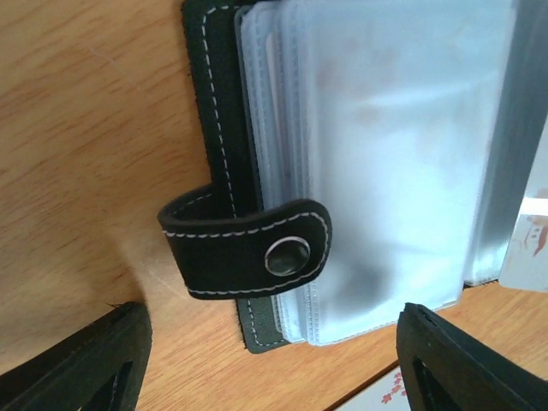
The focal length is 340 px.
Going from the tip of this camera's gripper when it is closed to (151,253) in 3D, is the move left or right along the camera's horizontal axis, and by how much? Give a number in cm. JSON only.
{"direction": "left", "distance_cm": 3.3}

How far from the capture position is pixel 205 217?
0.277 feet

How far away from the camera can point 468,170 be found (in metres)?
0.093

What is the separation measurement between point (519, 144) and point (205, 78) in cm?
9.1

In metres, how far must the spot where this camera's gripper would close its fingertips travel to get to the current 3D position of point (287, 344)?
0.025

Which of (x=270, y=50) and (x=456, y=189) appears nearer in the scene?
(x=270, y=50)

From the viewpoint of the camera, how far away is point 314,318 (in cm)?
9.7

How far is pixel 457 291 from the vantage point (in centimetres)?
11.2

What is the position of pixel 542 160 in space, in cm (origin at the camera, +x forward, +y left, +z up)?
(9.7, -7.9, 1.2)

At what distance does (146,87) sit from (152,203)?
28 mm

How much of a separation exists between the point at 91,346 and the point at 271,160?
0.054 metres

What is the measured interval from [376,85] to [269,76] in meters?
0.024

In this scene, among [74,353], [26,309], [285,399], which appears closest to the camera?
[74,353]

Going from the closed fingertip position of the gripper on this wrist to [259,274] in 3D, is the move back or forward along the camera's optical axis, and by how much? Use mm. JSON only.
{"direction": "back", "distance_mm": 25}

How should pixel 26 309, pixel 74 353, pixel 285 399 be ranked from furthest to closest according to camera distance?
1. pixel 285 399
2. pixel 26 309
3. pixel 74 353

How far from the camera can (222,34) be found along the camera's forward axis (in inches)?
2.76

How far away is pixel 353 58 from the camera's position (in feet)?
0.233

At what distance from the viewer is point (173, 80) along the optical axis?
75mm

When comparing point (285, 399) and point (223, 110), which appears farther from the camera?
point (285, 399)

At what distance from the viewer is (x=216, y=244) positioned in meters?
0.067

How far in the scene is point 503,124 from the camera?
9.3cm

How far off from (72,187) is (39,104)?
0.063ft

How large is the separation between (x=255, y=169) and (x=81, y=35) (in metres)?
0.045

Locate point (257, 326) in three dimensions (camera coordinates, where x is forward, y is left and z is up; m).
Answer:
(0.107, 0.004, -0.039)

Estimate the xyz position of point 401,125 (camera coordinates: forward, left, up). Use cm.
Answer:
(8.0, -3.1, 1.9)

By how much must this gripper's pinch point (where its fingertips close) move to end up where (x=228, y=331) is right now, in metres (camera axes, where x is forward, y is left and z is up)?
(0.014, 0.015, -0.008)
